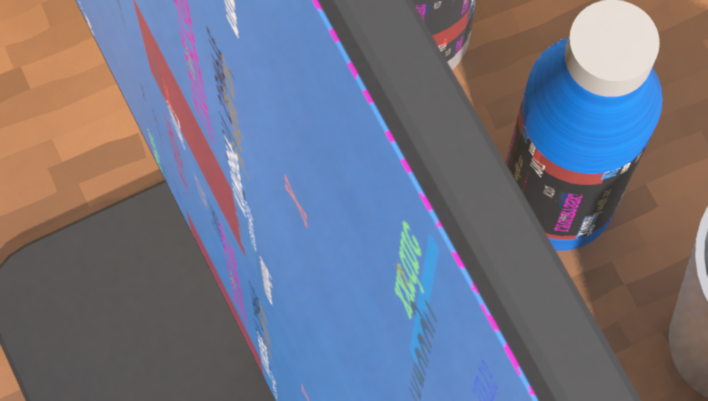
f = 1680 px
measured depth of the bottle at <587, 121>: 23 inches.
estimated depth of point <536, 124>: 24 inches.
point <463, 226> → the bottle at <587, 121> length: 16 inches.
